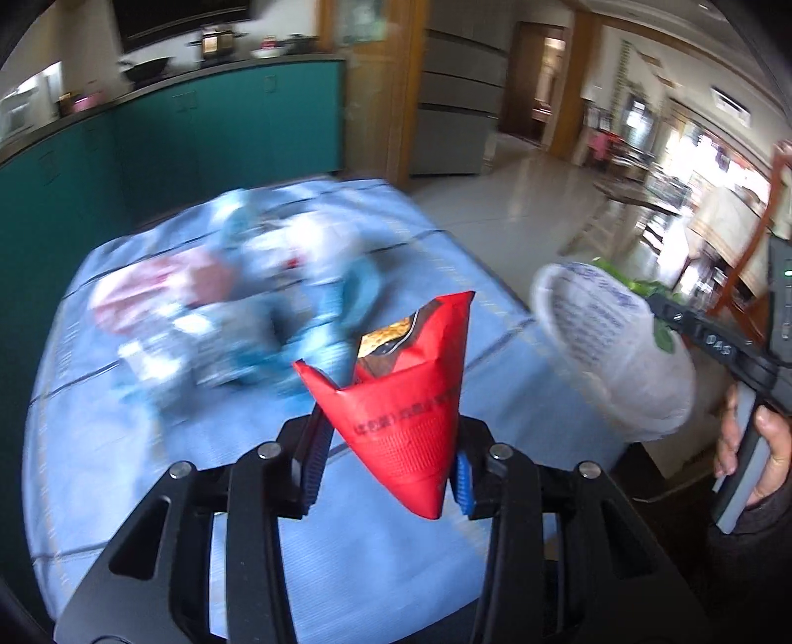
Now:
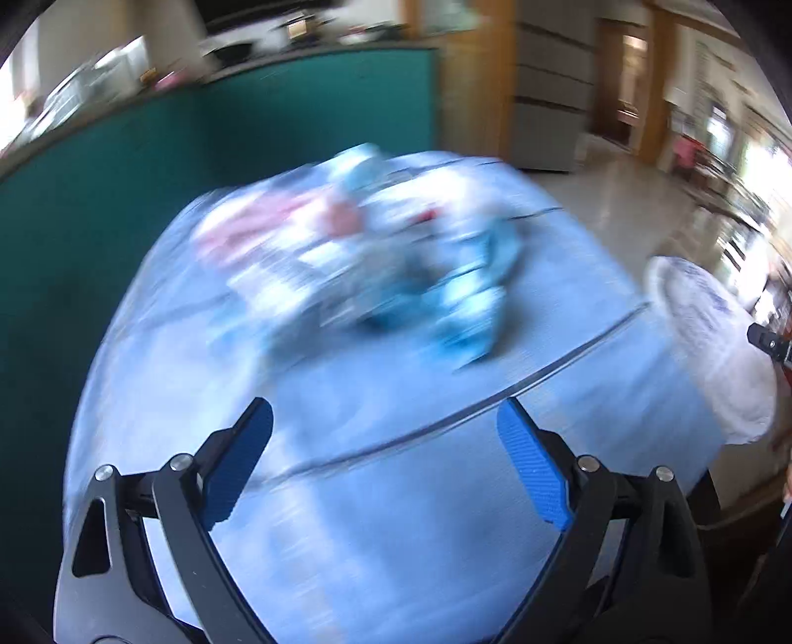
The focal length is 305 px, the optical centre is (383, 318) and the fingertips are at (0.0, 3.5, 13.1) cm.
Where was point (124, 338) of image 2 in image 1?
[48, 401]
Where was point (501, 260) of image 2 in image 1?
[361, 302]
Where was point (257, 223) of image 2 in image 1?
[139, 291]
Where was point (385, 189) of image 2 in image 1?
[259, 236]
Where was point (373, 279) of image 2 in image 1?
[233, 344]
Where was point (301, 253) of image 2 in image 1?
[172, 324]
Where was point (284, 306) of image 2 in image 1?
[162, 377]
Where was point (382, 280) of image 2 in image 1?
[241, 344]
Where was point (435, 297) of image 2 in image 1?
[292, 351]
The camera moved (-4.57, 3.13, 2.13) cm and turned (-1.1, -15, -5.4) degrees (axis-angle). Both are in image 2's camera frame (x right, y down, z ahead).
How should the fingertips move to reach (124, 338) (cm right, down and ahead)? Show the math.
Match in image 1: (48, 401)
Lens distortion: too large to triangulate
Depth ≈ 21.4 cm
Right of the camera ≈ -24.9 cm
Down from the camera ≈ 1.9 cm
From the fingertips = (right, down, depth) - fingertips = (-24.9, 1.9, 21.4) - (0.0, 3.5, 13.1) = (-24.9, -1.6, 8.3) cm
Between the fingers? no
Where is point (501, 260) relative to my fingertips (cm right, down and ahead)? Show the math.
Match in image 1: (361, 302)
Lens distortion: too large to triangulate
Depth ≈ 23.1 cm
Right of the camera ≈ 9.6 cm
Down from the camera ≈ -4.7 cm
From the fingertips = (right, down, depth) - fingertips = (9.6, -4.7, 23.1) - (0.0, 3.5, 13.1) = (9.6, -8.2, 10.0) cm
Between the fingers? no
